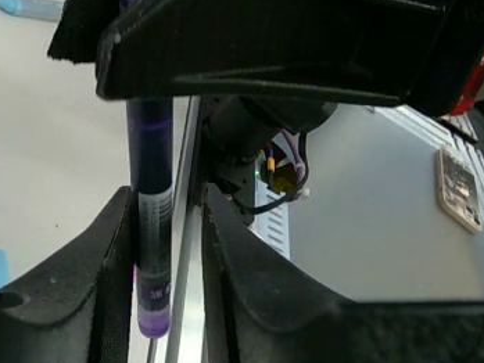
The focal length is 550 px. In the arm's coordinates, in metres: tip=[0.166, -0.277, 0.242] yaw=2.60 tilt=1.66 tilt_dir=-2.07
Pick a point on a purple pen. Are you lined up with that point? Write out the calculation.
Purple pen: at (150, 117)
Going straight down, the gripper lands at: (165, 197)
Error right in the picture ~ -0.024 m
Error up in the picture ~ -0.013 m (measured parallel to the ground, though from here the point appears above the landing spot)
Picture right, in the arm's axes = (cos(yaw), sin(yaw)) = (cos(2.60), sin(2.60)) = (-0.857, 0.516)
Picture up, in the arm's axes = (-sin(yaw), cos(yaw)) = (-0.516, -0.857)
Move = error right * picture right + error up * picture up = -0.024 * (-0.857, 0.516) + (-0.013) * (-0.516, -0.857) = (0.027, -0.001) m
Goal = tip + move = (0.166, -0.277) + (0.027, -0.001) = (0.193, -0.278) m
Length of the move = sqrt(0.027**2 + (-0.001)**2) = 0.027 m
Lined up (within 0.02 m)? 0.027 >= 0.02, so no
